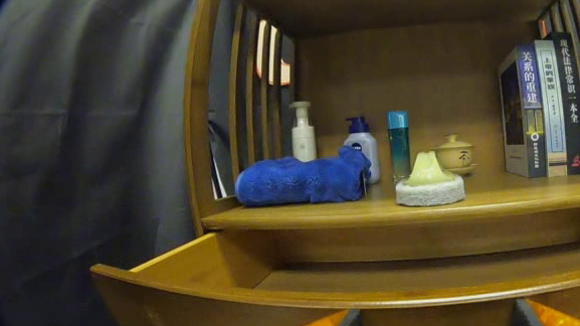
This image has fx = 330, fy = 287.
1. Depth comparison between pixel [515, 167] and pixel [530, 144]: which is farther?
Pixel [515, 167] is deeper.
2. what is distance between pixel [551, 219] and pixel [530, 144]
The distance is about 0.150 m.
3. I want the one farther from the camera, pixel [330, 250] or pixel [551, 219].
Pixel [330, 250] lies farther out.
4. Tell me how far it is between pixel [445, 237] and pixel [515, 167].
About 0.228 m.
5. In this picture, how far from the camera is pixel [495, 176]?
0.505 m from the camera.
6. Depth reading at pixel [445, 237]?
Pixel [445, 237] sits about 0.453 m away.
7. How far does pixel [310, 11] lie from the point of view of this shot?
0.613 m from the camera.
